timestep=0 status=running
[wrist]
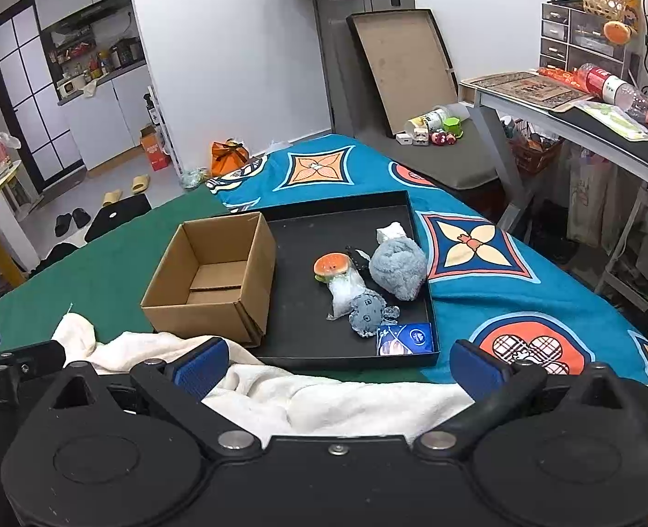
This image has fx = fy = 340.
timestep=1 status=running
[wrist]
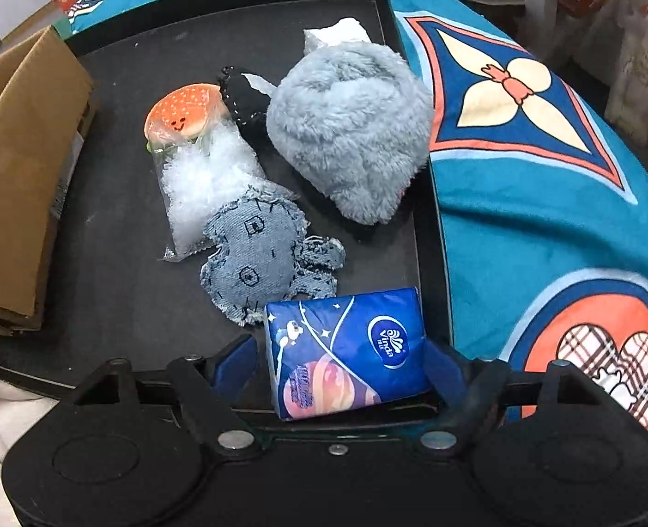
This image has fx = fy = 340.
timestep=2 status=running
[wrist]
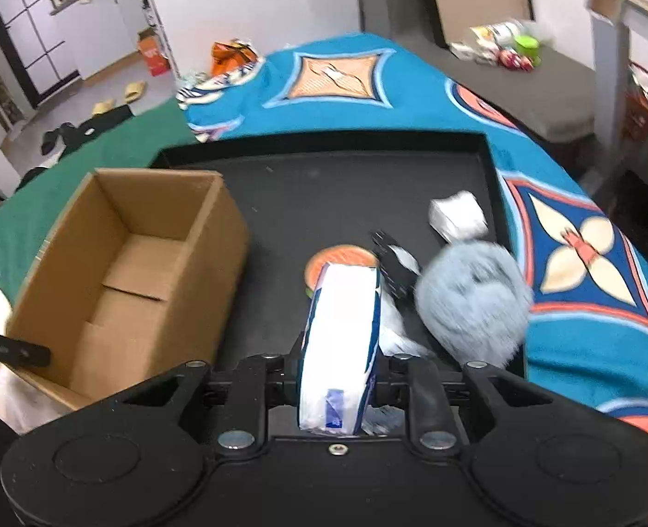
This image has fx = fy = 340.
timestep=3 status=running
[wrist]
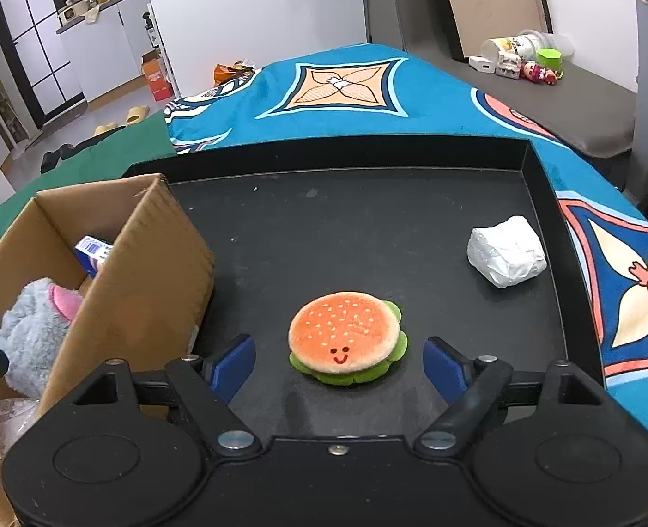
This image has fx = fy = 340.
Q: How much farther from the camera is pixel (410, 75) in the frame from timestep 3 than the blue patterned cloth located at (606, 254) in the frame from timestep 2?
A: 16.1 centimetres
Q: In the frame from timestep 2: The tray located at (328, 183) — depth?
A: 36.3 centimetres
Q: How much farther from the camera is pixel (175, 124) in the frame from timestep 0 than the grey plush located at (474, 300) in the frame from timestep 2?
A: 138.3 centimetres
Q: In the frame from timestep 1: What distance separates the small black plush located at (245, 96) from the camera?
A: 17.7 centimetres
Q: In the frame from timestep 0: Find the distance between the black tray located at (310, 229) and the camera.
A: 65.3 centimetres
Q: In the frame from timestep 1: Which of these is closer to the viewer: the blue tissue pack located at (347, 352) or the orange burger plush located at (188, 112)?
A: the blue tissue pack
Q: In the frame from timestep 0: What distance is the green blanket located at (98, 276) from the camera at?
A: 67.8 centimetres
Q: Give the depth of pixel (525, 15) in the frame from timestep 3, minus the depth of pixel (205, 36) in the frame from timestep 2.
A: -67.7 centimetres
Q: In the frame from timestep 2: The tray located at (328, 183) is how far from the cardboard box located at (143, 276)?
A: 21.9 centimetres
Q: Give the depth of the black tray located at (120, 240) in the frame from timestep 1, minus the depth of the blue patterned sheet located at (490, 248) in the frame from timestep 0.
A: -34.5 centimetres
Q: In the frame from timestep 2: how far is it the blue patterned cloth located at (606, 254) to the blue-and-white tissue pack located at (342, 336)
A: 32.8 centimetres
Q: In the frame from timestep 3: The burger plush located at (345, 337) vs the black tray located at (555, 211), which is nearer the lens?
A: the burger plush
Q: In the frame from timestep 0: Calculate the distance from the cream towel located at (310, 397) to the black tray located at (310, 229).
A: 35.3 centimetres
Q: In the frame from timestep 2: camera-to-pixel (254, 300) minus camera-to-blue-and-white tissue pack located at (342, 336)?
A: 20.6 centimetres
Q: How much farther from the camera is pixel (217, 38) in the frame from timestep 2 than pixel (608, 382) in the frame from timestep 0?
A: 118.8 centimetres
